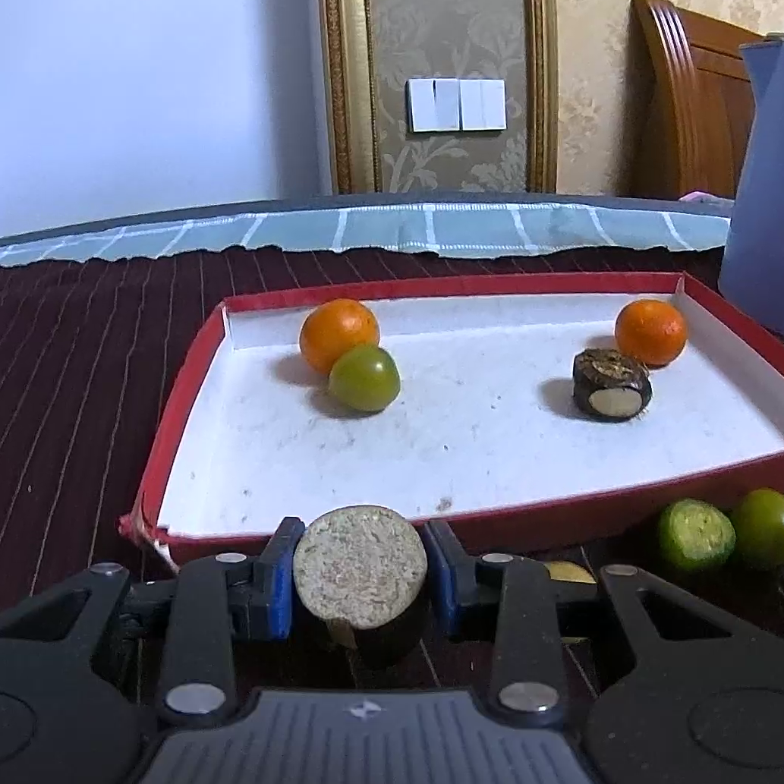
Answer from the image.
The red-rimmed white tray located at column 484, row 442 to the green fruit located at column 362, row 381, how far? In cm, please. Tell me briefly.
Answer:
Just about 6.4 cm.
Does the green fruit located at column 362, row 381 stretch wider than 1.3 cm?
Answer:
Yep.
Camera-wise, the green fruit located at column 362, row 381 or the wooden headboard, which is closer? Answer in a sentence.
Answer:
That's the green fruit.
